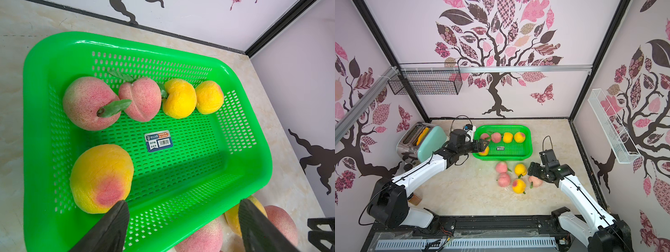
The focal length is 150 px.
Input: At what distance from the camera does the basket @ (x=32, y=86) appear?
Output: 17 cm.
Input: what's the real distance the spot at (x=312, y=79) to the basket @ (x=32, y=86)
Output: 78 cm.
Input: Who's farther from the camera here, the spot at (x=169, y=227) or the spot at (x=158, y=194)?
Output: The spot at (x=158, y=194).
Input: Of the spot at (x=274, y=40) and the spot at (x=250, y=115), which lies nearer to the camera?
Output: The spot at (x=250, y=115).
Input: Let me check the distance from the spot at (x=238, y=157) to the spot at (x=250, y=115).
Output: 9 cm.
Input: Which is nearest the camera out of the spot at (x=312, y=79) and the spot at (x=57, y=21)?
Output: The spot at (x=57, y=21).
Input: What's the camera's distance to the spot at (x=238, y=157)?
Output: 34 cm.
